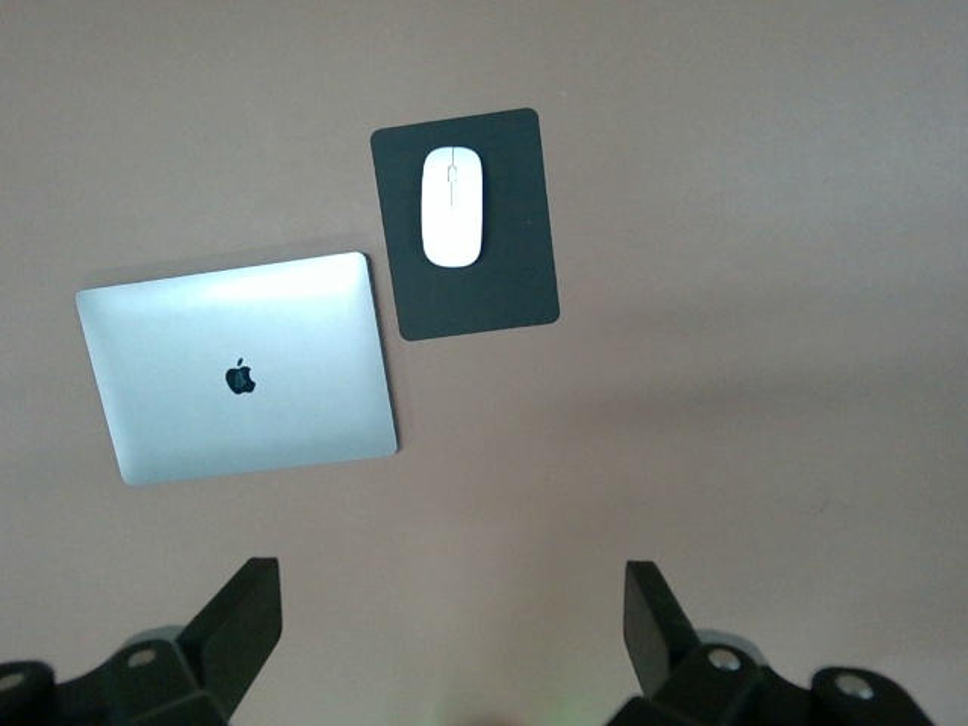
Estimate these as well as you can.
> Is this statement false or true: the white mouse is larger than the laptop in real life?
False.
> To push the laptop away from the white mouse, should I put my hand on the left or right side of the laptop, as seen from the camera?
Right.
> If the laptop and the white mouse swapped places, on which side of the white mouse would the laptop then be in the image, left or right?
Right.
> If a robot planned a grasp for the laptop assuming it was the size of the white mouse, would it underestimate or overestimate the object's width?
Underestimate.
